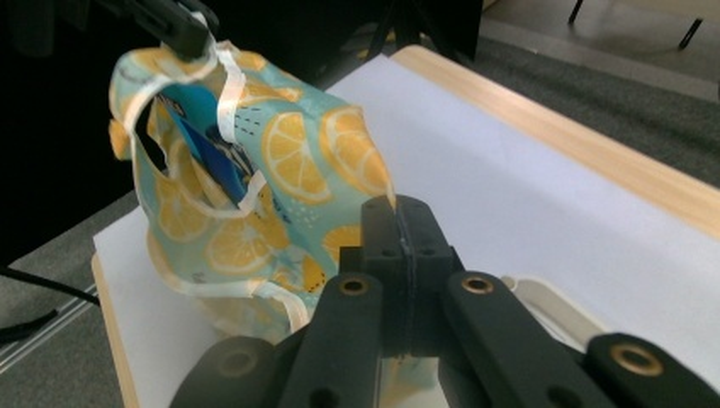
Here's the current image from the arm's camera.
Input: At what distance from the camera does the spot at x=617, y=267 appear? Tell me briefly.
Output: Roughly 13 inches.
Input: Which is nearer in depth, the spot at x=97, y=60 or the spot at x=135, y=65? Answer in a sentence.
Output: The closer one is the spot at x=135, y=65.
Input: From this vantage point, how far off is the spot at x=347, y=39? Answer in a sentence.
Output: It's roughly 64 inches from the lens.
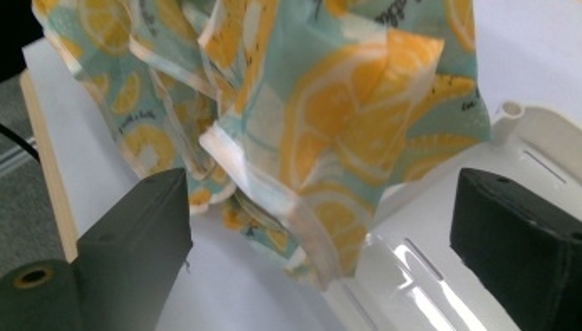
Input: At what distance from the camera does the spot at x=0, y=141 appear? Tell me briefly.
Output: Roughly 50 inches.
Input: Which is nearer in depth, the spot at x=36, y=105 or the spot at x=171, y=318? Answer in a sentence.
Output: The closer one is the spot at x=171, y=318.
Input: From this vantage point, how far off is the spot at x=462, y=267? Answer in a sentence.
Output: It's roughly 10 inches from the lens.
